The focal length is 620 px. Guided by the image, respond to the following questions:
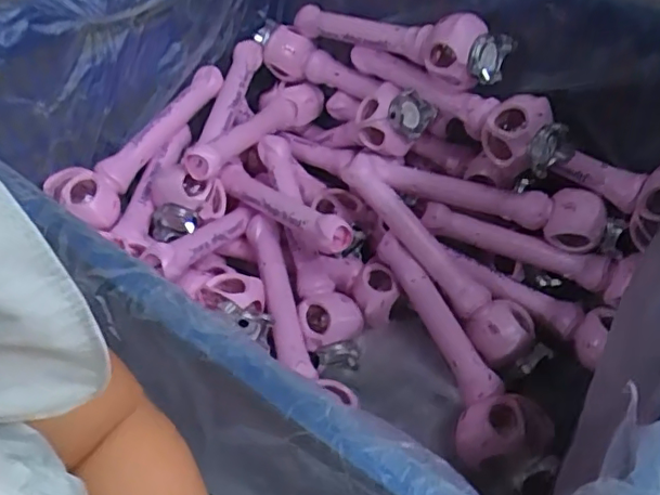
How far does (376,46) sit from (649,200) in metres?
0.43

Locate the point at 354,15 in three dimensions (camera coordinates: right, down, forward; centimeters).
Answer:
(3.8, -34.8, 92.7)

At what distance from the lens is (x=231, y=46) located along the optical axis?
96.0 centimetres

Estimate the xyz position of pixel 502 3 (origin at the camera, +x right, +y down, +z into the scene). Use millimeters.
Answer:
(211, -298, 751)

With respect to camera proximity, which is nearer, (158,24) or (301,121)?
(158,24)

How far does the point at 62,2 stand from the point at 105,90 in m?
0.12

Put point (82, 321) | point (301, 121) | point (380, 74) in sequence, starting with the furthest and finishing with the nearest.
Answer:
point (301, 121)
point (380, 74)
point (82, 321)

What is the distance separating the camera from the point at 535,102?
2.532 ft

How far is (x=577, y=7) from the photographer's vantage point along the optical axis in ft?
2.46

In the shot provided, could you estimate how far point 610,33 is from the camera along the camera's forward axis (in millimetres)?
745

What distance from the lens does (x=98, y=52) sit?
814 millimetres

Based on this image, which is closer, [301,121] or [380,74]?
[380,74]

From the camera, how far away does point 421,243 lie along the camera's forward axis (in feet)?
2.74

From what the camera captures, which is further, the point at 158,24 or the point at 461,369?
the point at 158,24

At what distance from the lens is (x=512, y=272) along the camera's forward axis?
873mm

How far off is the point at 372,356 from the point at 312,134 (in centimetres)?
38.6

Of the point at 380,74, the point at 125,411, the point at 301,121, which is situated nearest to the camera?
the point at 125,411

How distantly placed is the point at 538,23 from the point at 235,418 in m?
0.63

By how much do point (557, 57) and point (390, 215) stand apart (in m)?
0.29

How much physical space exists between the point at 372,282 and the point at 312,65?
364mm

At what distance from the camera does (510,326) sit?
78.3cm

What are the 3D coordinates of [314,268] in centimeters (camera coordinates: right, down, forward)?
(-2.1, 2.8, 85.8)

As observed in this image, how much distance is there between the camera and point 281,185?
90.8cm
